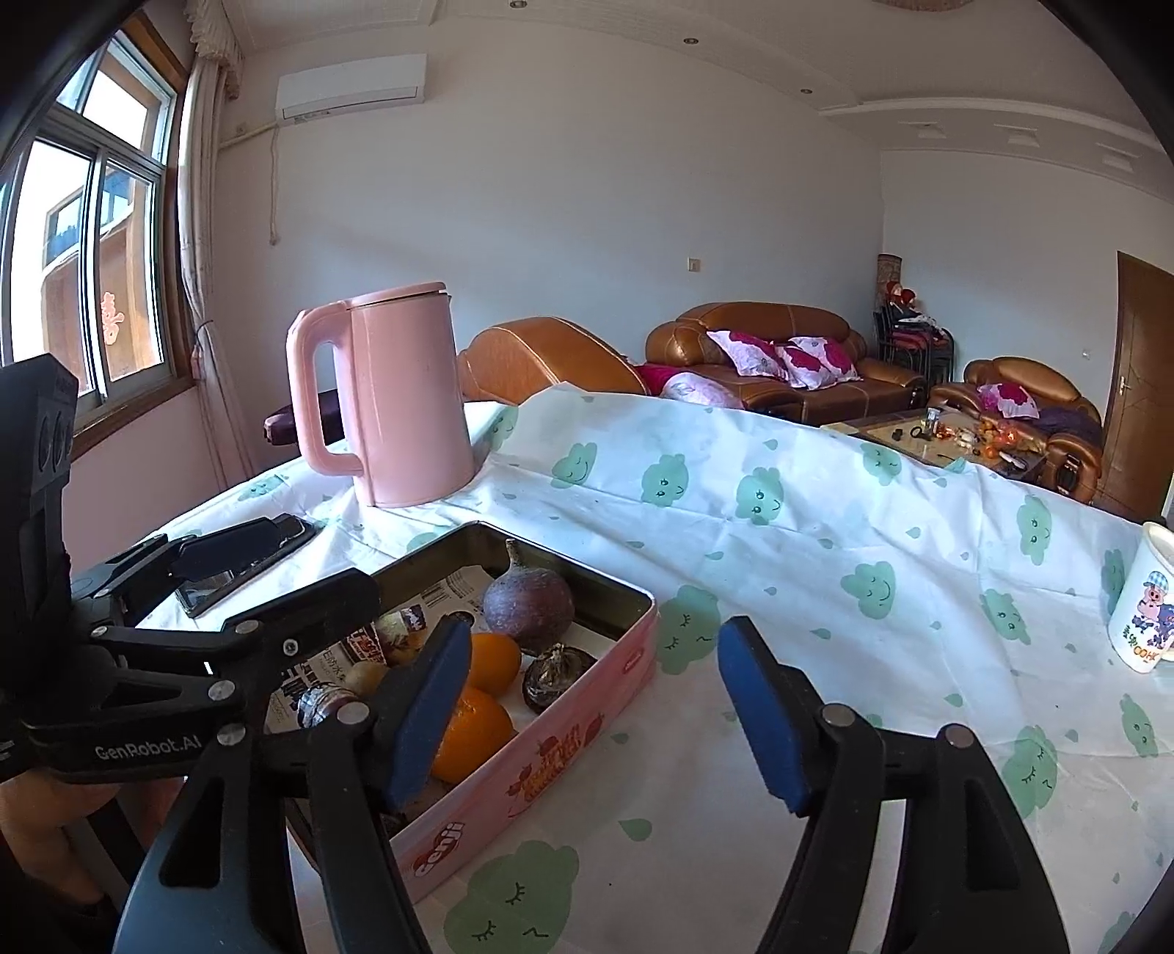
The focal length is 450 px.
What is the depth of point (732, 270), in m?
2.775
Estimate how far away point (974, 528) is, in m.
0.291
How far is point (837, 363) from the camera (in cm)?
265.1
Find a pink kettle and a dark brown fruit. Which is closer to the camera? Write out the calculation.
Pink kettle: pixel (393, 343), depth ≈ 36.9 cm
Dark brown fruit: pixel (527, 604), depth ≈ 23.2 cm
Depths: 23.2 < 36.9
Closer to the camera: dark brown fruit
